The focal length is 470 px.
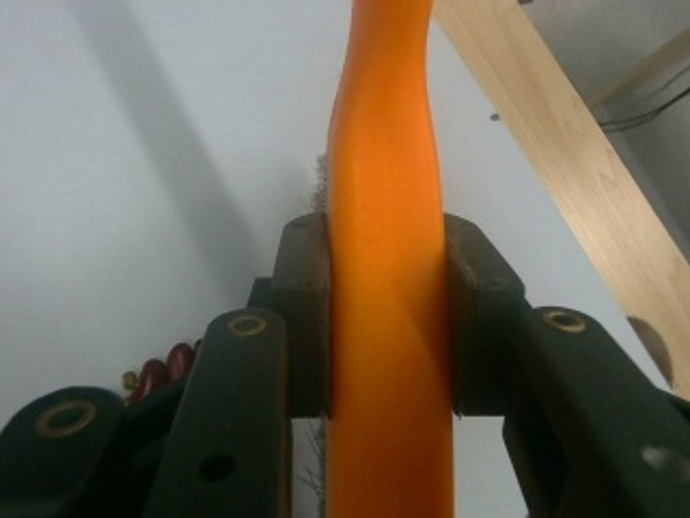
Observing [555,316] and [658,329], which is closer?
[555,316]

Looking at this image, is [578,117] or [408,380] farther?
[578,117]

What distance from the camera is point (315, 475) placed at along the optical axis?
14.1cm

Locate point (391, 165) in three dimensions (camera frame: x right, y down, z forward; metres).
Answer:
(0.008, -0.016, 0.079)

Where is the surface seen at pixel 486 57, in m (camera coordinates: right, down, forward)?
(0.081, -0.116, 0.268)

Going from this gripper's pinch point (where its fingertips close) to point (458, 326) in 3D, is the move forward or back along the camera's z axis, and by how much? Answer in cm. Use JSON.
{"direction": "back", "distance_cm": 3.1}

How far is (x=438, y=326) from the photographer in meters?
0.085

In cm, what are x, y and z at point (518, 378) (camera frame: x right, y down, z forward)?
(2.8, 2.0, 7.6)

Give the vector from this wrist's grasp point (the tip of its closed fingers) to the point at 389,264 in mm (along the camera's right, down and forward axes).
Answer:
(0, -8, -31)

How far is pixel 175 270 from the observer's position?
15.1 cm

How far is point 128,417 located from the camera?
6.4cm

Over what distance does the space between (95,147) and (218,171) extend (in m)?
0.040

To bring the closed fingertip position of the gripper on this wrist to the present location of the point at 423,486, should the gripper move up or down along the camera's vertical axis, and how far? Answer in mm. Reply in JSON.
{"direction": "down", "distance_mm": 31}

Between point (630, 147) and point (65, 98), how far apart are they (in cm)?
151.4

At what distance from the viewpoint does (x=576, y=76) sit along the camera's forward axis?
1466 millimetres

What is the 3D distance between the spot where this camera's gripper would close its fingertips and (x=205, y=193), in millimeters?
82

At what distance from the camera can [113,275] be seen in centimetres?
14.3

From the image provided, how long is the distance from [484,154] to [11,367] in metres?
0.200

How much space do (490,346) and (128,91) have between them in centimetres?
15.0

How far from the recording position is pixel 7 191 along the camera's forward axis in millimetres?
138

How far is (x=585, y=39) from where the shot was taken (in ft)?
5.079

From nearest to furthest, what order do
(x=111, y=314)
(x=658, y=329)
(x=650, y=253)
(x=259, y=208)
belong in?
(x=111, y=314) < (x=259, y=208) < (x=658, y=329) < (x=650, y=253)

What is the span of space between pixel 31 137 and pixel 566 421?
164 millimetres

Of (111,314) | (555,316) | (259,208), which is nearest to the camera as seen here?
(555,316)

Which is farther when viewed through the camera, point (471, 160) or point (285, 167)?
point (471, 160)

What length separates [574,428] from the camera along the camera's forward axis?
0.056 m

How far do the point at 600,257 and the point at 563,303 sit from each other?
0.060 m
